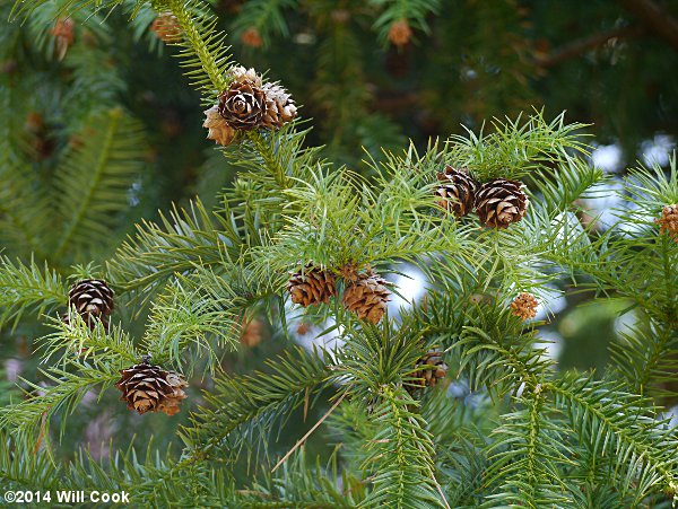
Q1. What's the distance to the spot at pixel (501,150) from the camera position in millimetres?
A1. 703 mm

Q2. What's the distance to the pine cone @ (151,388) from the camera position in millimetres?
A2. 682 mm

Q3. What's the distance to the spot at pixel (539,394) from the camera position in millimetres?
A3. 687 mm

